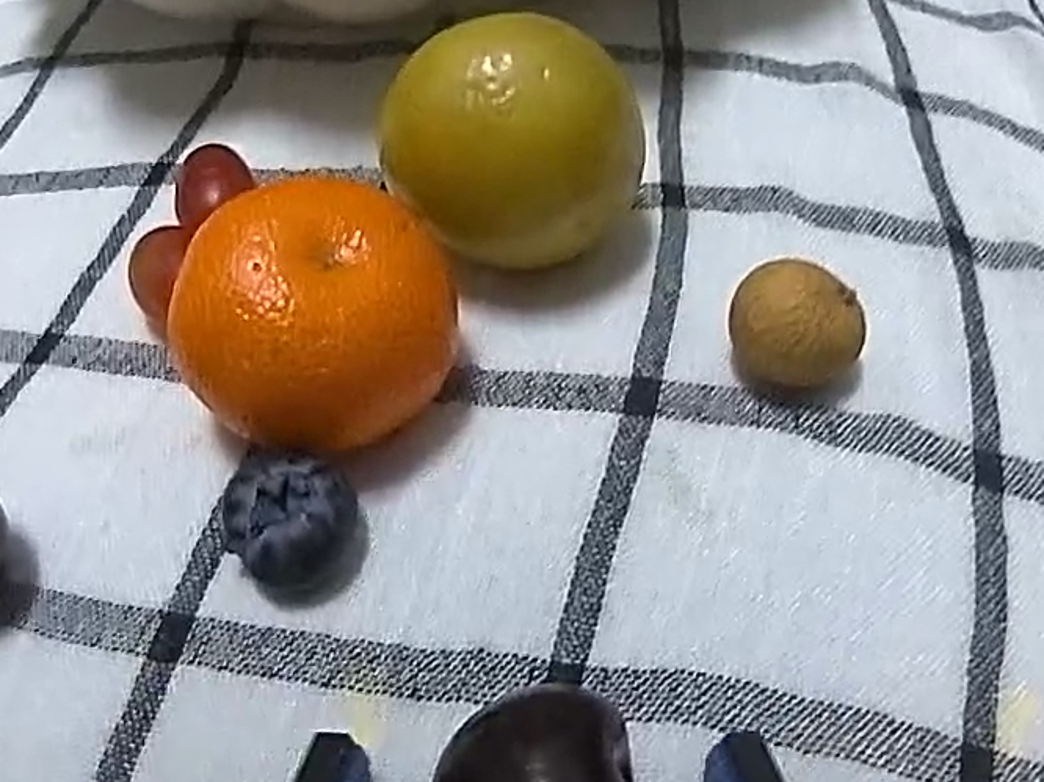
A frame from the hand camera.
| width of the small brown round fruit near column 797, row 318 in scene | 22 millimeters |
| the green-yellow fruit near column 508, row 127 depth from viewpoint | 149 millimeters |
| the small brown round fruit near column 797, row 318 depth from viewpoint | 149 millimeters |
